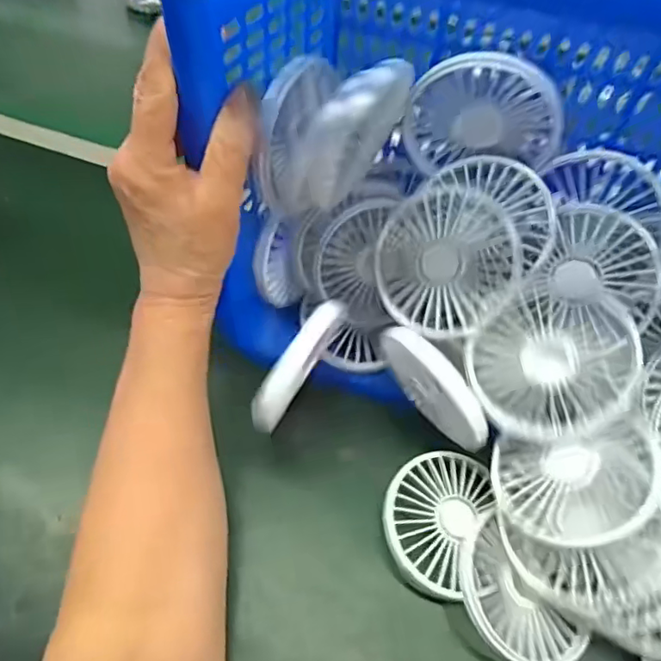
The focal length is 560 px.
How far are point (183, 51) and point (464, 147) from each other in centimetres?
17.6

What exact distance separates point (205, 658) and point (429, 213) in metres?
0.269

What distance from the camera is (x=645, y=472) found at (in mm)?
300

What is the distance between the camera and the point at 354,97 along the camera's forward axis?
0.928 feet

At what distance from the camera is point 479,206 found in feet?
1.072

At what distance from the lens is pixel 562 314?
318 mm

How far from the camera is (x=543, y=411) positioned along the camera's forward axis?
31.8cm

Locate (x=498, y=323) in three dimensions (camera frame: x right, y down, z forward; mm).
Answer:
(94, -4, 316)

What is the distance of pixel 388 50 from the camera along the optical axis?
326 millimetres

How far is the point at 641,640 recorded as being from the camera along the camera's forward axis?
0.312 meters

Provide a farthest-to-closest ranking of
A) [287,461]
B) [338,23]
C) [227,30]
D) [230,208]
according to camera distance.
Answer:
[287,461]
[338,23]
[230,208]
[227,30]

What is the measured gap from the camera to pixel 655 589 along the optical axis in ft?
0.954

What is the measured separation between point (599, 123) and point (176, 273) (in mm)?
249

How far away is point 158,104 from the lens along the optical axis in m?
0.263

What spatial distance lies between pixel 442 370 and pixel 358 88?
6.15 inches

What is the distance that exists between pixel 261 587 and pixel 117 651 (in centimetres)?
11.2

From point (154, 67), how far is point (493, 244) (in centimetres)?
20.2

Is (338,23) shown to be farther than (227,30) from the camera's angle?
Yes

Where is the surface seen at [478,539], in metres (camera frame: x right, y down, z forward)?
(0.090, 0.127, 0.344)

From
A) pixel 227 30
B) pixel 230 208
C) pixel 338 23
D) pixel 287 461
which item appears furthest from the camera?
pixel 287 461

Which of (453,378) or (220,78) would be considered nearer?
(220,78)

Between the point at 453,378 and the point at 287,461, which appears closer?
the point at 453,378

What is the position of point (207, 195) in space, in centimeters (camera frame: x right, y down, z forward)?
(-6.1, -6.7, 28.0)
